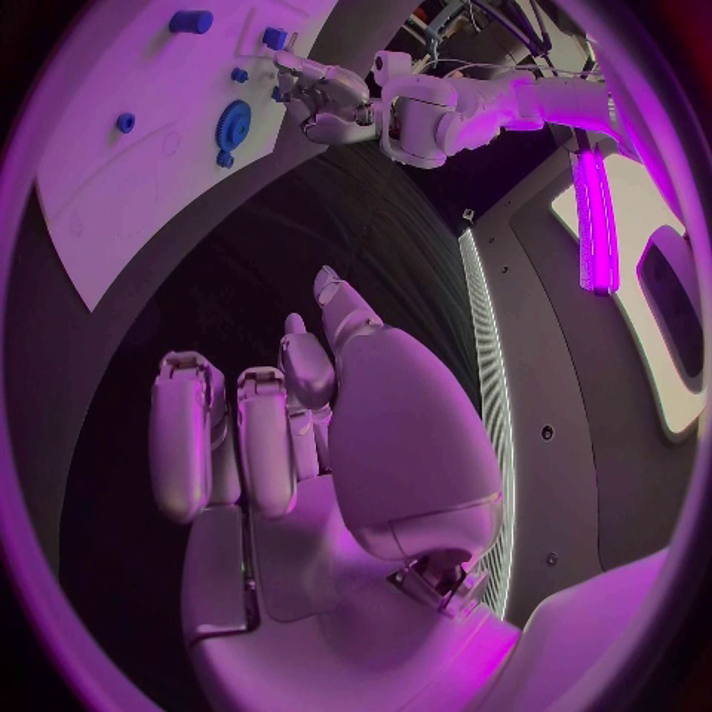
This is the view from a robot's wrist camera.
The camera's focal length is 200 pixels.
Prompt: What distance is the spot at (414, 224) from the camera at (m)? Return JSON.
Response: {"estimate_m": 1.57}

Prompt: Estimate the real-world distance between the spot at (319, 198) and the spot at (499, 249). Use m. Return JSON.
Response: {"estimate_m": 2.20}

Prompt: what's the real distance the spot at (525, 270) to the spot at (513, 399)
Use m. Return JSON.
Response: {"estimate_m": 1.09}

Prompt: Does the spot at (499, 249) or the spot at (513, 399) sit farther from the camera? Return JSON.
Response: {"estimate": "spot at (499, 249)"}

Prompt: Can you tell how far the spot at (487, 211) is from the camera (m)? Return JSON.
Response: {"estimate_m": 2.28}

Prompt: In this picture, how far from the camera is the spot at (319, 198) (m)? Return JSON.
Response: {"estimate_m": 0.90}

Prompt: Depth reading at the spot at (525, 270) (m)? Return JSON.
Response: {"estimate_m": 1.46}

